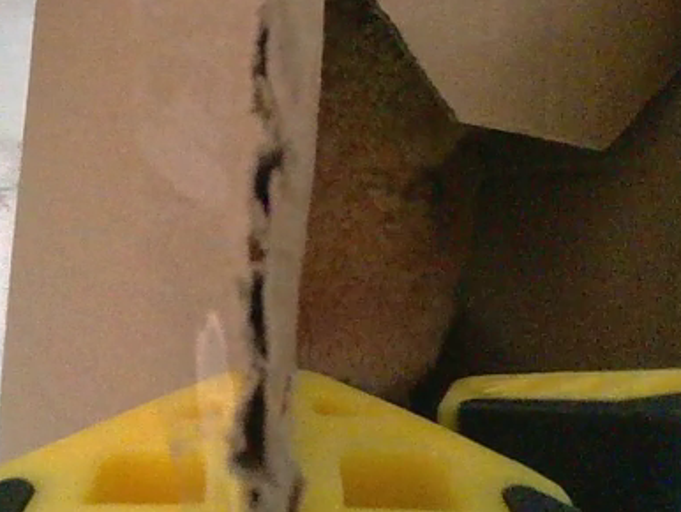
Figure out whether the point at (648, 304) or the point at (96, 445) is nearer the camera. The point at (96, 445).
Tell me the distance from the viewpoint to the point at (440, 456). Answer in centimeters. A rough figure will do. About 7 cm.
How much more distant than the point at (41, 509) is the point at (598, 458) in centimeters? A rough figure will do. About 2 cm.
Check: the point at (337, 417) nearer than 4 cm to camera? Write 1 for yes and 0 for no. 0
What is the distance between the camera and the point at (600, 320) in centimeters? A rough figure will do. About 20 cm.
